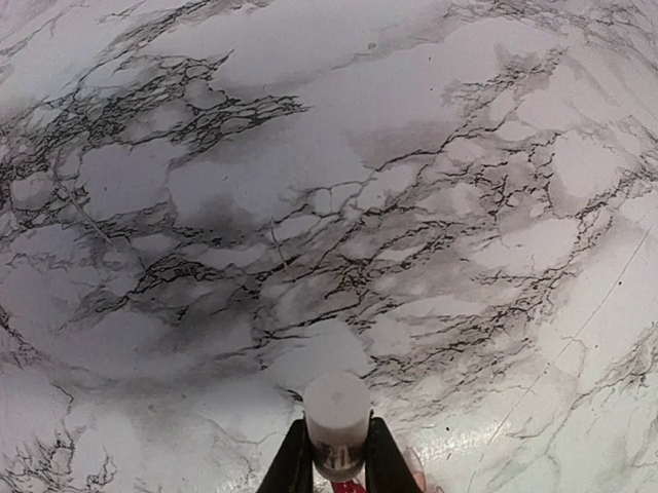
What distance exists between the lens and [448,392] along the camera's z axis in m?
0.149

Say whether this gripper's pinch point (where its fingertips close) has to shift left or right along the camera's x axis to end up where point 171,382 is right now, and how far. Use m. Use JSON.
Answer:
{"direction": "left", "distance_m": 0.076}

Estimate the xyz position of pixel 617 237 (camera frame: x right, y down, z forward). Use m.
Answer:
(0.176, -0.010, 0.168)

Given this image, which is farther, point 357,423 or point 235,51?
point 235,51

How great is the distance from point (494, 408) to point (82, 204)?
0.234 meters

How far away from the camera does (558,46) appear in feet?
0.605

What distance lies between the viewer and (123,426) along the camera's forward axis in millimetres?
135

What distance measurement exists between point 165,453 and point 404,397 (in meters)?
0.119

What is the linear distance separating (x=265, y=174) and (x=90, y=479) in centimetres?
19.0

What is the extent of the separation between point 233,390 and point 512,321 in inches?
5.39

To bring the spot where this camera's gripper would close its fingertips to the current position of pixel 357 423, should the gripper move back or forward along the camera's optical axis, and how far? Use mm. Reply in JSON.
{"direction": "back", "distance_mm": 24}

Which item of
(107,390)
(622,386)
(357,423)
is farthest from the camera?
(622,386)

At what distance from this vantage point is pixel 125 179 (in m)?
0.150

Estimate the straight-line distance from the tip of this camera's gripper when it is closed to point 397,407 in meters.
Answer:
0.063

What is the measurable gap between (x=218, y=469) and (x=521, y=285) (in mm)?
174

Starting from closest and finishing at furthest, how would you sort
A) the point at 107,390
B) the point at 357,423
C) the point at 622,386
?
the point at 357,423, the point at 107,390, the point at 622,386

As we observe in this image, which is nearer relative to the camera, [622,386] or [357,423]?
[357,423]

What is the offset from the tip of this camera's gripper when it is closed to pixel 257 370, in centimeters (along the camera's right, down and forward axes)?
(-3.5, -0.2, 5.1)

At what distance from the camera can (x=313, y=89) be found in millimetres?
163

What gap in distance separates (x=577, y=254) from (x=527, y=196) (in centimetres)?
4.6

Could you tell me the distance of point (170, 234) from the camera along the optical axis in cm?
14.9

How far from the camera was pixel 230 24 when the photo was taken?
165mm

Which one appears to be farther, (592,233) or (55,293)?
(592,233)

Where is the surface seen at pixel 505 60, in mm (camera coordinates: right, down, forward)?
(106, -121, 177)

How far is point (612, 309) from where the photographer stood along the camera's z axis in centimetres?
16.2

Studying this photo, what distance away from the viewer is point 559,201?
167 mm

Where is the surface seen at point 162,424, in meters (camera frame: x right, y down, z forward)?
(-0.082, 0.081, 0.137)
